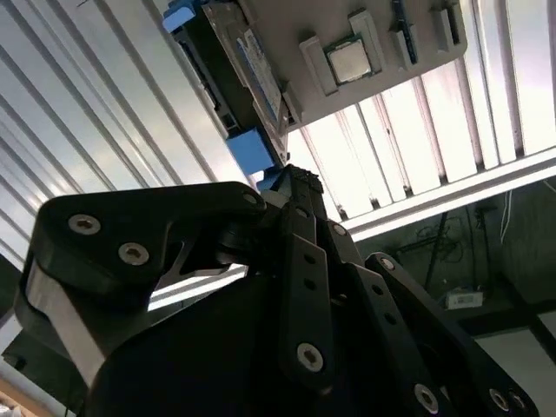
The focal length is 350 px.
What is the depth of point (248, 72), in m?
0.21
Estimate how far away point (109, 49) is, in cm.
33.3
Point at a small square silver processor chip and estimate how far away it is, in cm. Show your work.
Pixel: (348, 58)
Endpoints: (343, 45), (355, 79)
Span in the image = √((355 - 343)² + (79 - 45)²) = 36 px
Physical span ≈ 3.2 cm
Distance from the camera = focal length · physical span / span in the image = 350 · 3.2 / 36 = 31.1 cm
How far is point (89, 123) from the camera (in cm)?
37.4
